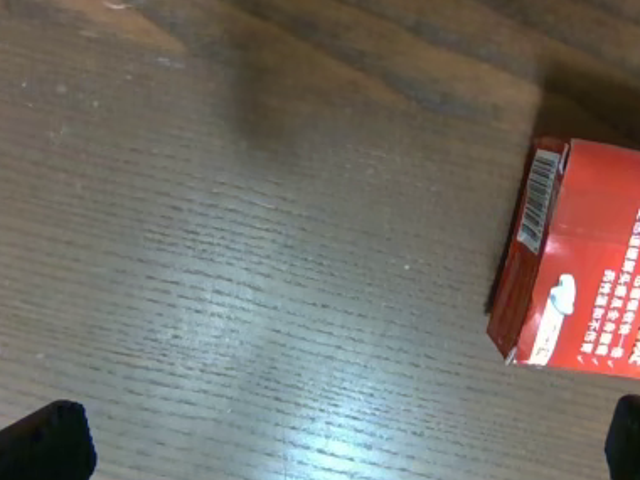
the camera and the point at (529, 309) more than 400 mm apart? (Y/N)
N
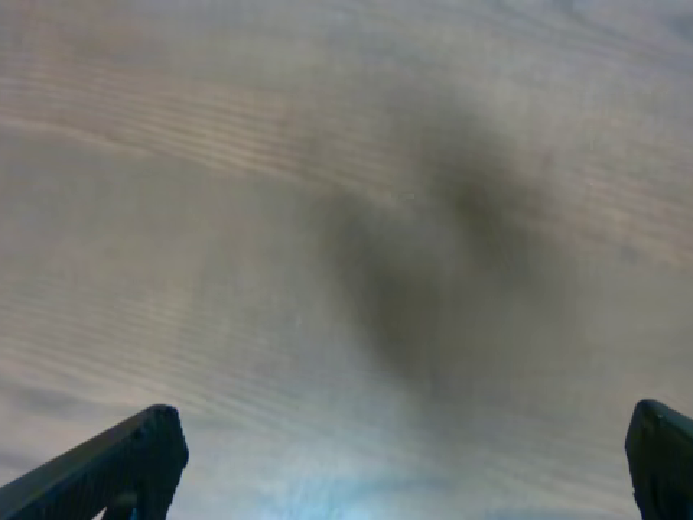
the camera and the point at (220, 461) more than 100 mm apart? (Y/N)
Y
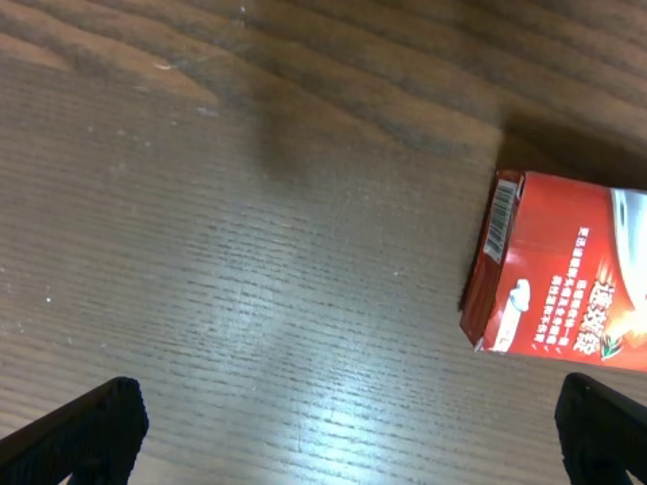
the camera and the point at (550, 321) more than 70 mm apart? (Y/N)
Y
